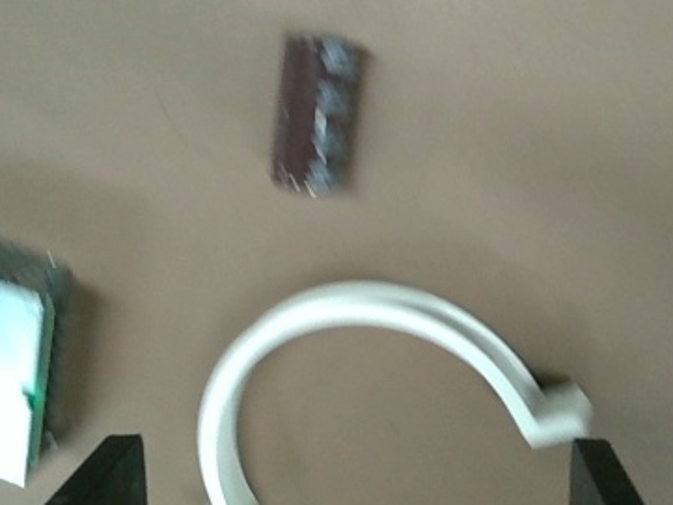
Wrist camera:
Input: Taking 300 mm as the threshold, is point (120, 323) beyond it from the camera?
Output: Yes.
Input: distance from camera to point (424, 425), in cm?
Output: 34.2 cm.
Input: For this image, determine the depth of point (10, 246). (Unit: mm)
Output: 376 mm.
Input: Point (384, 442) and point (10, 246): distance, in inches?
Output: 8.3 in.
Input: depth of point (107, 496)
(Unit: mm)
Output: 139 mm.
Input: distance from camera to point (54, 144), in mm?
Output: 352 mm.
